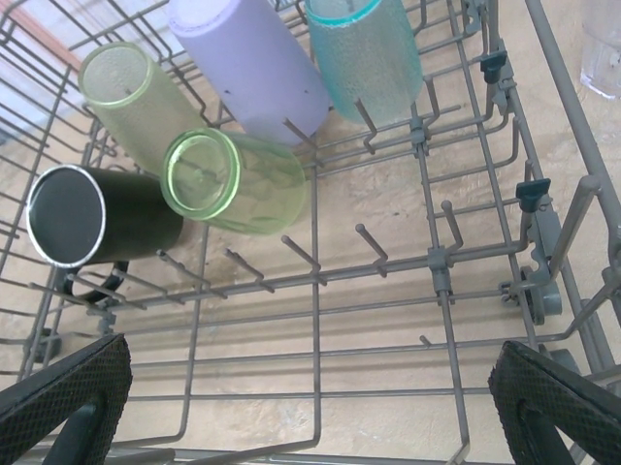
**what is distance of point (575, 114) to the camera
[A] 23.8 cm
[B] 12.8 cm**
B

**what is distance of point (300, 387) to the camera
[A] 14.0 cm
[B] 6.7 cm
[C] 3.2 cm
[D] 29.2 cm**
D

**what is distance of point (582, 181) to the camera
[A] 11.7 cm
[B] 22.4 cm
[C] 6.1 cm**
A

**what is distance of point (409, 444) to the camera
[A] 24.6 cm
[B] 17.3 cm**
A

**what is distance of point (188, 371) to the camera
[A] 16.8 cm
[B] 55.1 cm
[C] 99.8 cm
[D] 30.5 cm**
D

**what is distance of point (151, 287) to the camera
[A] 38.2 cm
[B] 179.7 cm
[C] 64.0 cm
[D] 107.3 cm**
A

